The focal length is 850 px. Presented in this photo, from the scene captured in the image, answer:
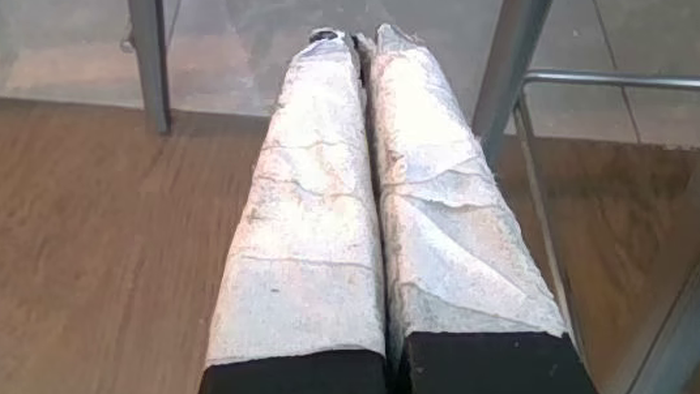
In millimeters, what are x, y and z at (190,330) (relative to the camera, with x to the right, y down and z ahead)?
(-155, 127, 823)

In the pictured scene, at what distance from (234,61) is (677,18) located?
63.1cm

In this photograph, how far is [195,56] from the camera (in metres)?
1.07

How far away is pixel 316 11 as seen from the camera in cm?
116.2

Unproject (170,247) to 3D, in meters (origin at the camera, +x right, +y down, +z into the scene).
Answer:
(-0.187, 0.050, 0.879)

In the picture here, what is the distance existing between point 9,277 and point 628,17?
2.905ft

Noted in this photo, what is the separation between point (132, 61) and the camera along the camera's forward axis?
1054mm

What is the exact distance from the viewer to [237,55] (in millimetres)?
1083

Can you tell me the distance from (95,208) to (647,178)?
2.058 ft

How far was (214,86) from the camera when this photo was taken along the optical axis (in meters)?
1.04

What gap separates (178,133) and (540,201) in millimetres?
415

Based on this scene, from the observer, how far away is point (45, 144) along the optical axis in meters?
0.95

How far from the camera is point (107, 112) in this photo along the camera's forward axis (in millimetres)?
992

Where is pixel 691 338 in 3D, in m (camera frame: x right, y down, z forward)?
(0.177, 0.072, 0.463)

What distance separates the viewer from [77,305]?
82.1 cm

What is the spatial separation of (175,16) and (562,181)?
0.55 meters

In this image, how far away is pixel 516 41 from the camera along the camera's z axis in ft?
2.71
